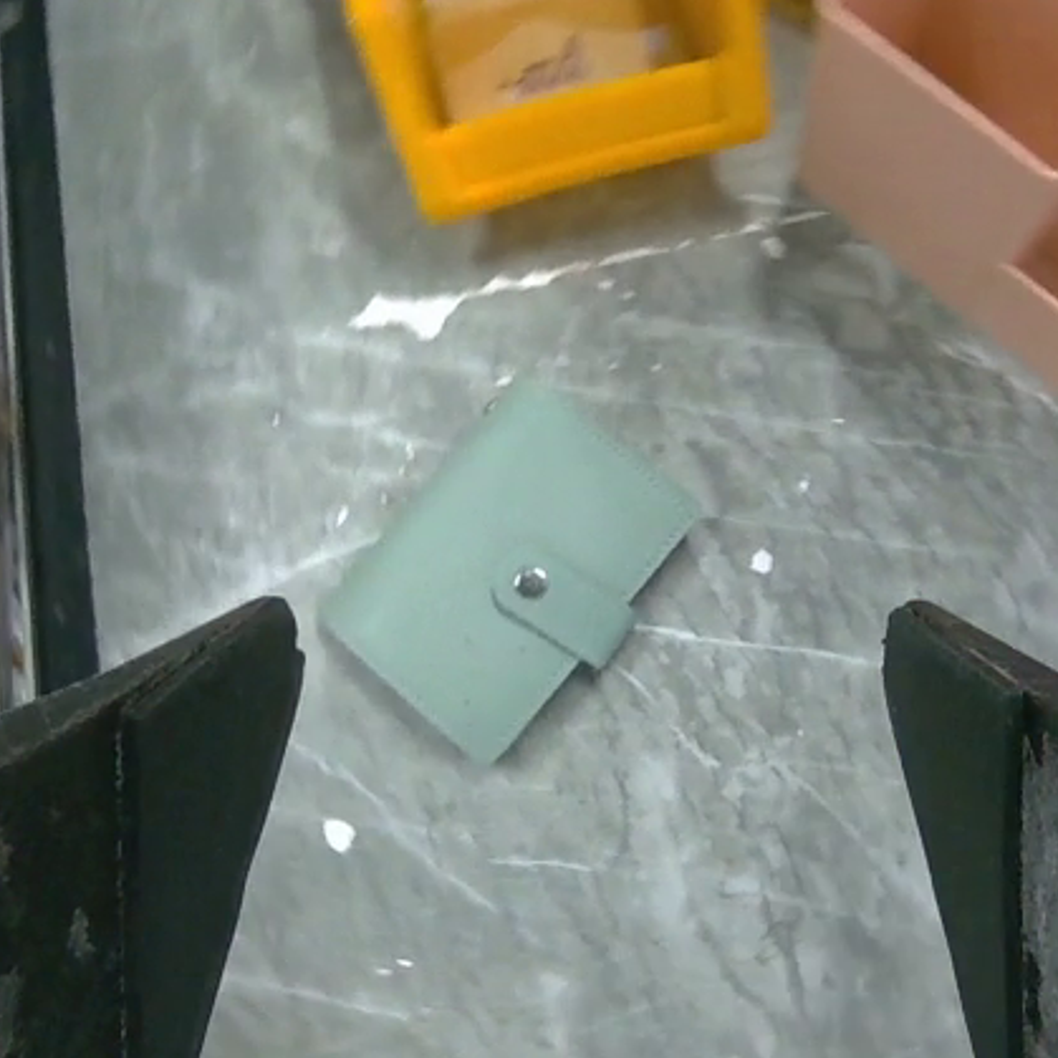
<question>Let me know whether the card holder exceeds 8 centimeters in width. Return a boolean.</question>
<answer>True</answer>
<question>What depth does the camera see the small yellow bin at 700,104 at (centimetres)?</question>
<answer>32.1 centimeters</answer>
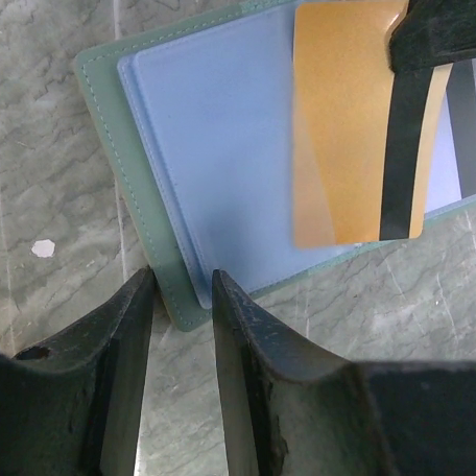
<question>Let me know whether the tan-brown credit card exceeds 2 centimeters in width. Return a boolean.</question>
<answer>True</answer>
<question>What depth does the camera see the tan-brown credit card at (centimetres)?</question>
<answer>14.3 centimeters</answer>
